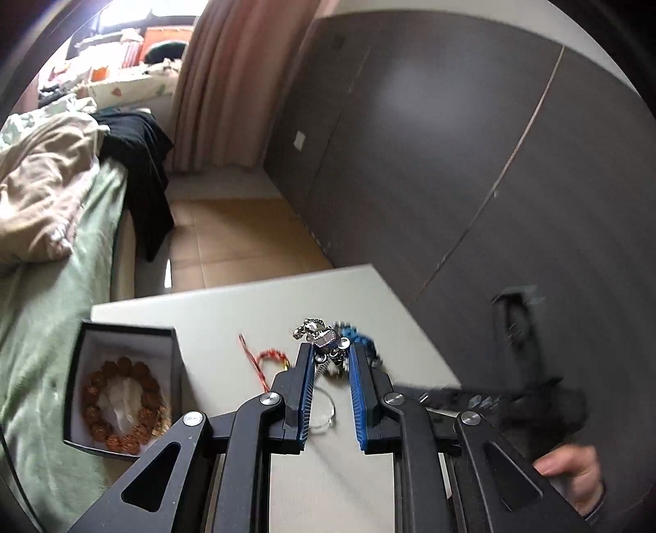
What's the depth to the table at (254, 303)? 306 mm.
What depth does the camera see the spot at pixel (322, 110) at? 1003 mm.
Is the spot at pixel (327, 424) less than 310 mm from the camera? Yes.
